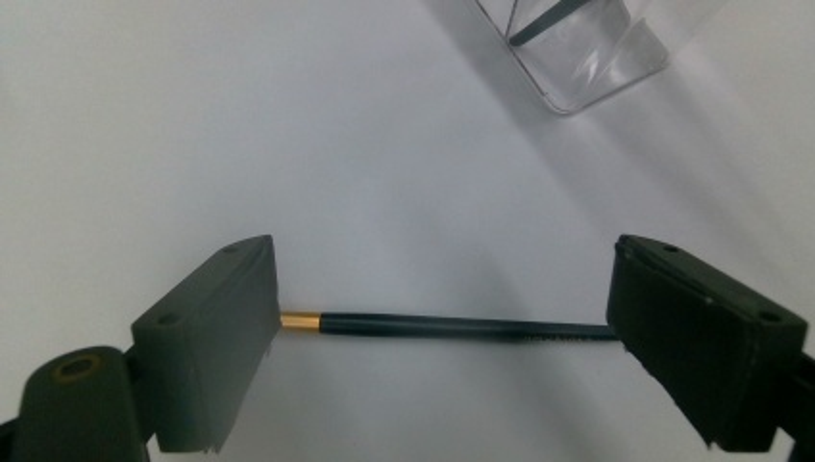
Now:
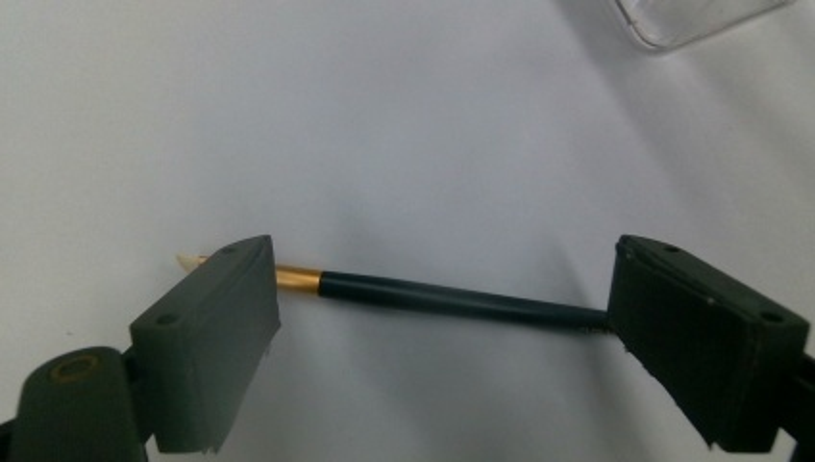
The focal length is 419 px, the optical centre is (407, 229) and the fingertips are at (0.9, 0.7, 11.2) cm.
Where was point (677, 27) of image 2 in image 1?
[579, 95]
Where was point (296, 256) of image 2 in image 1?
[296, 302]
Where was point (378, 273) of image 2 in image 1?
[368, 311]
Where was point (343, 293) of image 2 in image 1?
[342, 329]
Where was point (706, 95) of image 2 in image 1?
[607, 145]
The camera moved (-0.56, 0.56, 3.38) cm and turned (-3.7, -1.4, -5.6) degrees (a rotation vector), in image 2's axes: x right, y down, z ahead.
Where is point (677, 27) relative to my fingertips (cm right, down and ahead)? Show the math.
Match in image 1: (579, 95)
Lens distortion: small
With the camera's turn undone = (579, 95) rotated by (3.7, 1.4, 5.6) degrees = (609, 82)
Shift in x = 609 - 677 = -68 px
Pixels from centre = 609 - 407 = 202 px
Depth = (focal length * move right - pixels from centre * move ahead) / shift = (419 * (-0.56) - 202 * 3.38) / (-68) = (-234.64 - 682.76) / (-68) = -917.4 / (-68) = 13.5 cm
Right of the camera = (x - centre x) * depth / focal length = (677 - 407) * 13.5 / 419 = 8.7 cm
Down from the camera = (y - centre y) * depth / focal length = (27 - 229) * 13.5 / 419 = -6.5 cm
From the fingertips = (right, down, depth) - fingertips = (8.7, -6.5, 13.5) - (0.9, 0.7, 11.2) = (7.8, -7.2, 2.3) cm
If I closed now, would that point be between the fingertips? no
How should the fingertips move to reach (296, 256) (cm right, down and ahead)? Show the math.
Match in image 1: (296, 302)
Lens distortion: small
With the camera's turn undone = (296, 302) rotated by (3.7, 1.4, 5.6) degrees = (303, 264)
Shift in y = 264 - 256 = 8 px, too small to triangulate
Depth ≈ 12.6 cm
Right of the camera = (x - centre x) * depth / focal length = (296 - 407) * 12.6 / 419 = -3.3 cm
Down from the camera = (y - centre y) * depth / focal length = (256 - 229) * 12.6 / 419 = 0.8 cm
From the fingertips = (right, down, depth) - fingertips = (-3.3, 0.8, 12.6) - (0.9, 0.7, 11.2) = (-4.2, 0.1, 1.4) cm
If I closed now, would that point be between the fingertips? maybe
